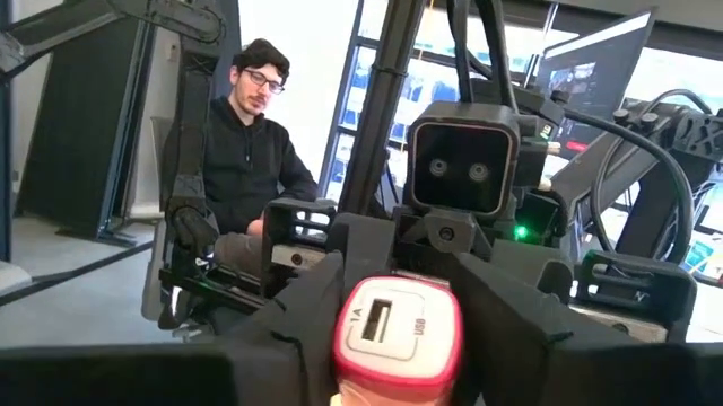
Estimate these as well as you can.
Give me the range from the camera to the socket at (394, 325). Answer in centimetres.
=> 8.2
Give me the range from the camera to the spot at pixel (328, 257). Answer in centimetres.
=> 10.0
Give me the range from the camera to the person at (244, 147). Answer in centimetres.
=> 125.9
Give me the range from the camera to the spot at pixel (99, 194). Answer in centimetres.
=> 216.1
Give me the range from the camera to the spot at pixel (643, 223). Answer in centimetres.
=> 39.7
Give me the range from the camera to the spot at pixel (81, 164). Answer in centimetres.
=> 216.0
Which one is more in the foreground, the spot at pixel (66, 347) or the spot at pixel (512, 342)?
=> spot at pixel (66, 347)
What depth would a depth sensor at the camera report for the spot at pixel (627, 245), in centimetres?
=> 40.8
